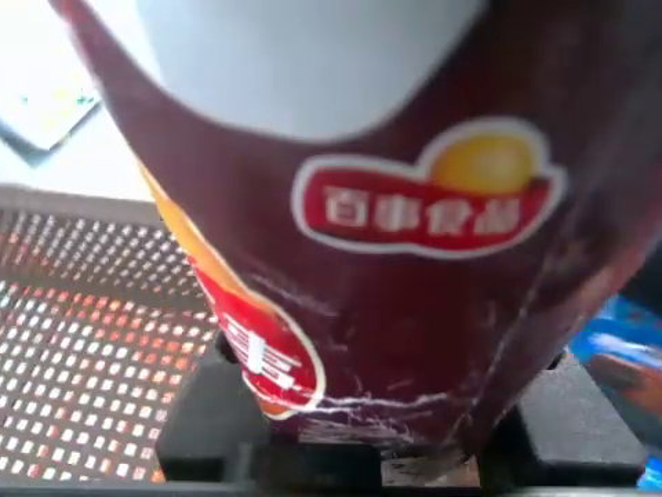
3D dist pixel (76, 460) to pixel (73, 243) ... 13.8 centimeters
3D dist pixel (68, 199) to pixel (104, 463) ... 16.7 centimeters
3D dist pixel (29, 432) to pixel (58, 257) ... 11.7 centimeters
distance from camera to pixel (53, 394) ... 30.2 centimeters
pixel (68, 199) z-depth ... 29.3 centimeters
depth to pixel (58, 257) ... 31.8 centimeters
